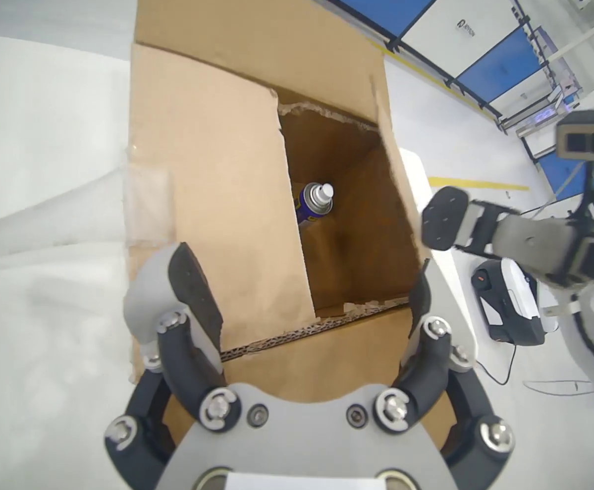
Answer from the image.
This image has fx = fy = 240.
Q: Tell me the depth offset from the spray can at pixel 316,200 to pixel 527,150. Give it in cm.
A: 450.0 centimeters
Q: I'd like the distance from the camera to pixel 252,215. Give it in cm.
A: 18.9 centimeters
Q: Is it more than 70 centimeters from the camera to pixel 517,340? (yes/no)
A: Yes
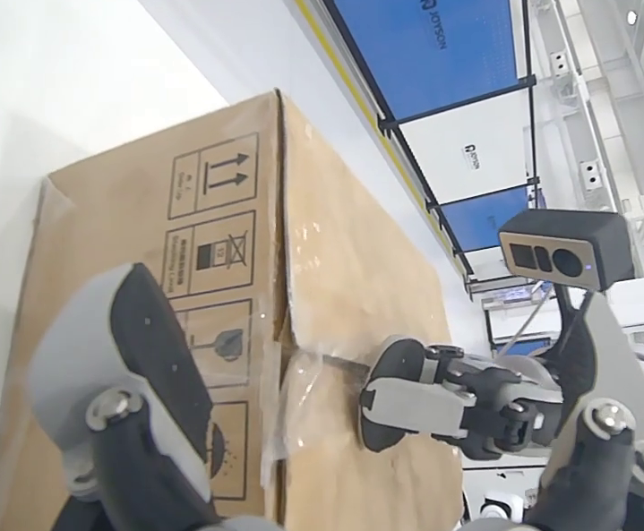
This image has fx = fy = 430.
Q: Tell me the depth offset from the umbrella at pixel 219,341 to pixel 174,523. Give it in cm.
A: -10.6 centimeters
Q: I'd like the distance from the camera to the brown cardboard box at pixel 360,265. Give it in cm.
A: 25.1 centimeters
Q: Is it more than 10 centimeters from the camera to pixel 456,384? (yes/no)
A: Yes
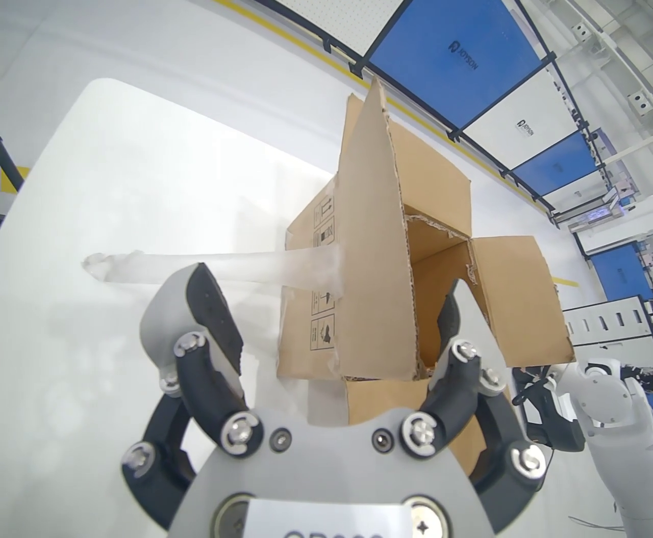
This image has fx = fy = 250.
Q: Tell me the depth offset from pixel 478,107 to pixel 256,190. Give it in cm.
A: -207.8 centimeters
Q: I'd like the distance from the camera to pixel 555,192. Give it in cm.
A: 396.4 centimeters
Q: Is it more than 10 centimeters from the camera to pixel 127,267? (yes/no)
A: Yes
